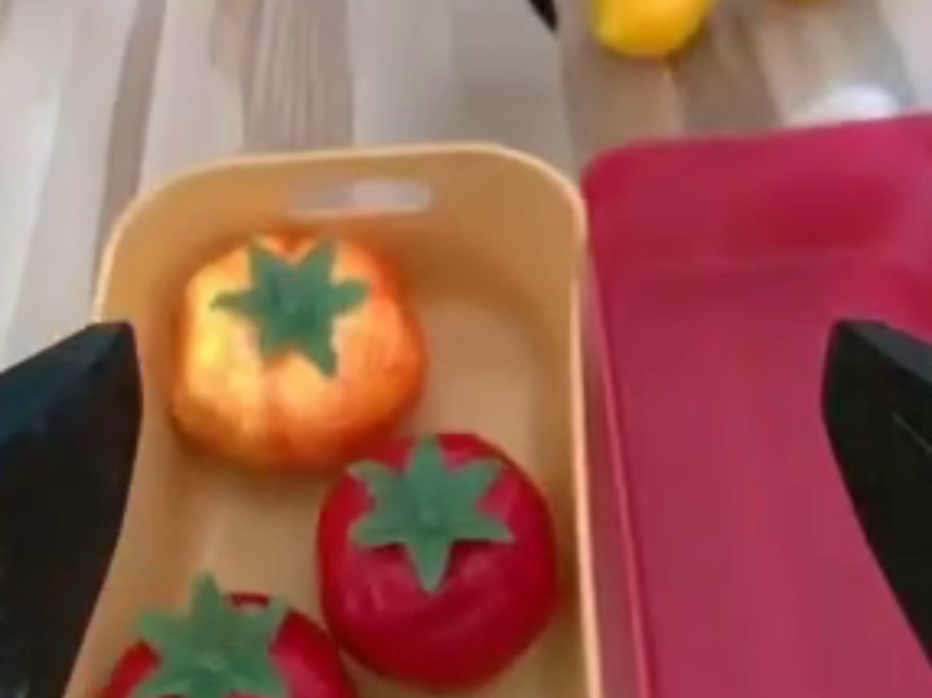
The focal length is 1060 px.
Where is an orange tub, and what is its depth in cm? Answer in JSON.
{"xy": [461, 207], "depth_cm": 33.4}
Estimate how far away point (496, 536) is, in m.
0.269
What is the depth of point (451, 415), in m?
0.349
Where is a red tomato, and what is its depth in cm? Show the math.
Pixel: (431, 539)
Endpoints: (436, 435), (436, 686)
Size in the image = 686 − 435 = 251 px
Actual size ≈ 6.2 cm
Depth = focal length × actual size ÷ size in the image = 1060 × 6.2 ÷ 251 = 26.2 cm
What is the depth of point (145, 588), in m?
0.313
